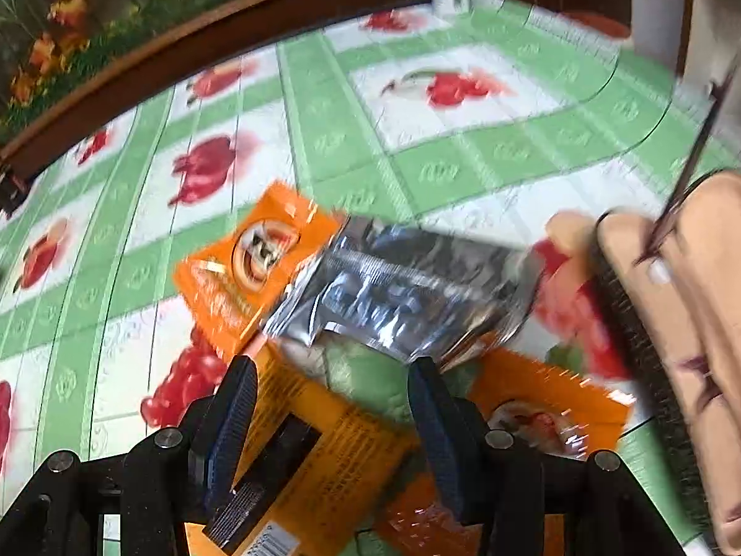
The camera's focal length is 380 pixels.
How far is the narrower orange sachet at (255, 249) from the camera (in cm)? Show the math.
Physical size ~ 8.7 cm
Endpoints: (197, 323), (299, 195)
Apparent size = sqrt((299 - 197)**2 + (323 - 195)**2) = 164 px
Depth = focal length * physical size / apparent size = 380 * 8.7 / 164 = 20.2 cm
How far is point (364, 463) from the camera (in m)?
0.115
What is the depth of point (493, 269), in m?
0.145
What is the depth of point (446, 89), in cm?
26.3
